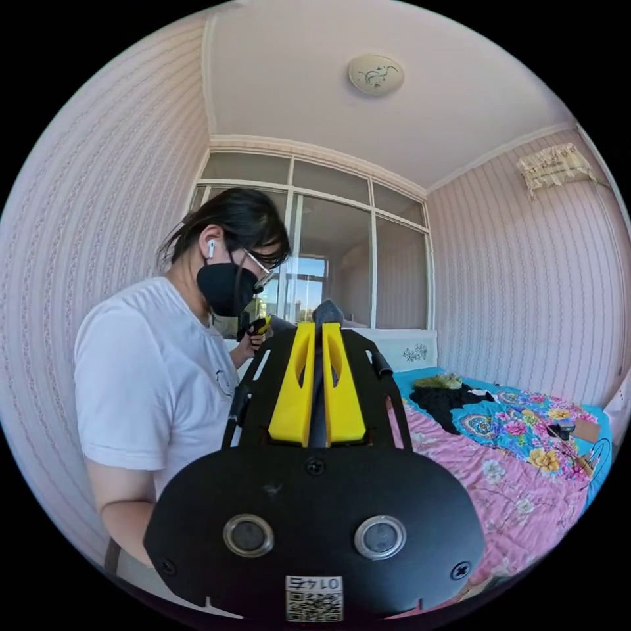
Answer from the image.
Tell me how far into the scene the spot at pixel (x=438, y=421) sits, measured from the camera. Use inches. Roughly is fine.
Depth: 33 inches.
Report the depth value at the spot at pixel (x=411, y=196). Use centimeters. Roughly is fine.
Roughly 190 centimeters.
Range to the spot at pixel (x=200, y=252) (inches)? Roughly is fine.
Approximately 11 inches.
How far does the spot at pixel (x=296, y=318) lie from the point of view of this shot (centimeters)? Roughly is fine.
Depth: 168 centimeters.
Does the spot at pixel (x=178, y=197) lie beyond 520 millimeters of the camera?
Yep.
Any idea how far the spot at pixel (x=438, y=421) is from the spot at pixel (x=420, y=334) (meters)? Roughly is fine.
It comes to 1.22 meters.
